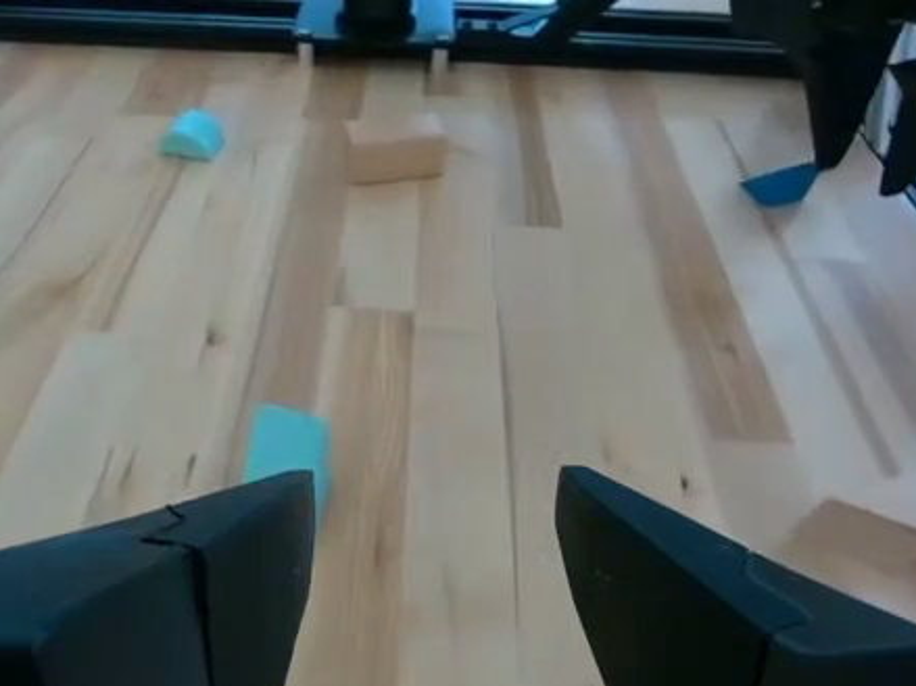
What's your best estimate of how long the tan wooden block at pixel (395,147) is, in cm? close to 6.1 centimeters
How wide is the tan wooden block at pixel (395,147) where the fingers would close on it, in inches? About 1.5 inches.
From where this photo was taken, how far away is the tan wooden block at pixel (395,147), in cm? Estimated at 42.3 centimeters.
